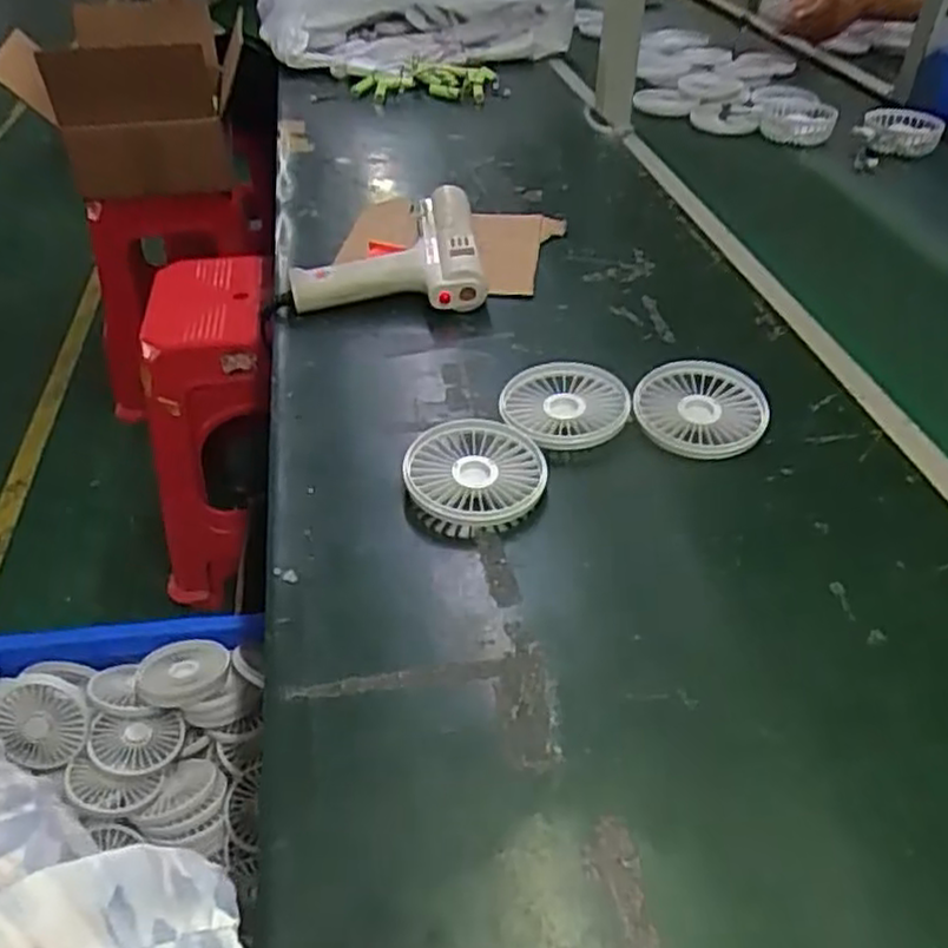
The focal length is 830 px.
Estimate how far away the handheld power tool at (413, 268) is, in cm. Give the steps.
Edge pixels: (288, 277), (486, 276)
True size across the view ≈ 17.6 cm
Size in the image = √((486 − 288)² + (277 − 276)²) = 198 px
Distance from the camera = focal length × true size / size in the image = 830 × 17.6 / 198 = 73.8 cm
